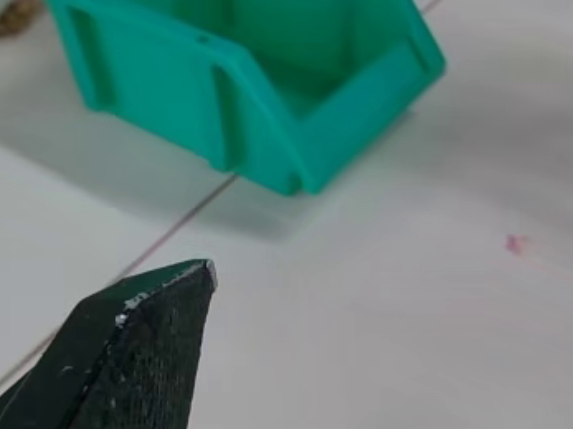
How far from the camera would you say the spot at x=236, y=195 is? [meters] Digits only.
0.317
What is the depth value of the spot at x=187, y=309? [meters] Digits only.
0.094
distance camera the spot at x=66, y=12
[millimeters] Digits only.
312
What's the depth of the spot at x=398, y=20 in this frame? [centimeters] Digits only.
31.5
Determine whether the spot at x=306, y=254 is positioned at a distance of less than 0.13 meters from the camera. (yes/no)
No.
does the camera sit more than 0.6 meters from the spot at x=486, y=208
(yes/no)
No.
